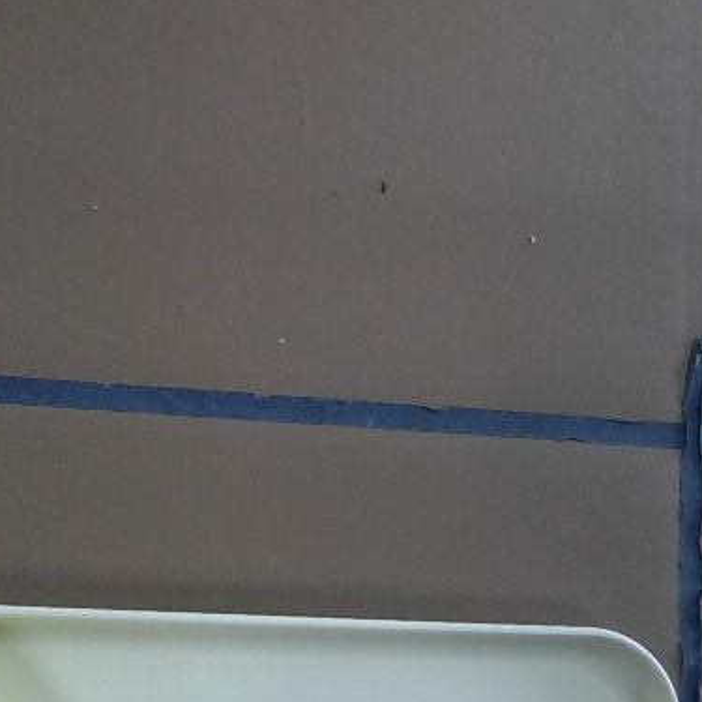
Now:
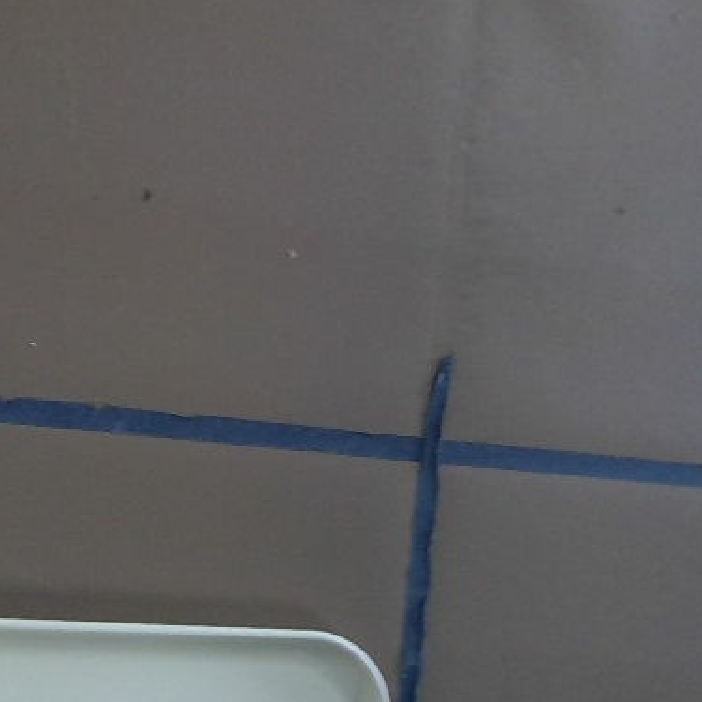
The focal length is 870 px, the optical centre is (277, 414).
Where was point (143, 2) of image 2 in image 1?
[371, 4]
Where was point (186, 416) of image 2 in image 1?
[438, 408]
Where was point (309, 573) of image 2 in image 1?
[575, 568]
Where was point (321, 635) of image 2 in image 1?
[602, 632]
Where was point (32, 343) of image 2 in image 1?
[284, 342]
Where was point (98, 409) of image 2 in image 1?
[351, 404]
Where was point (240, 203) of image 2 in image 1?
[478, 191]
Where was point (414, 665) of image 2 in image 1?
[696, 664]
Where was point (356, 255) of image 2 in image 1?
[599, 237]
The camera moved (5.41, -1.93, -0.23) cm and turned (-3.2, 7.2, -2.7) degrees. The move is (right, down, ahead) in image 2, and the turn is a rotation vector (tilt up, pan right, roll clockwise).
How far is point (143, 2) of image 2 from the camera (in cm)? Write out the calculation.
In image 1: (371, 4)
Lens distortion: small
Without the rotation = (371, 4) rotated by (3.2, -7.2, 2.7) degrees = (283, -51)
Parallax in x = 283 - 143 = 140 px
Pixels from centre = 283 - 277 = 6 px
Depth = (focal length * move right - pixels from centre * move ahead) / parallax = (870 * 5.41 - 6 * (-0.23)) / 140 = (4706.7 - (-1.38)) / 140 = 4708.08 / 140 = 33.6 cm
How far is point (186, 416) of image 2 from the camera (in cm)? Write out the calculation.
In image 1: (438, 408)
Lens distortion: small
Without the rotation = (438, 408) rotated by (3.2, -7.2, 2.7) degrees = (328, 365)
Parallax in x = 328 - 186 = 142 px
Pixels from centre = 328 - 277 = 51 px
Depth = (focal length * move right - pixels from centre * move ahead) / parallax = (870 * 5.41 - 51 * (-0.23)) / 142 = (4706.7 - (-11.73)) / 142 = 4718.43 / 142 = 33.2 cm
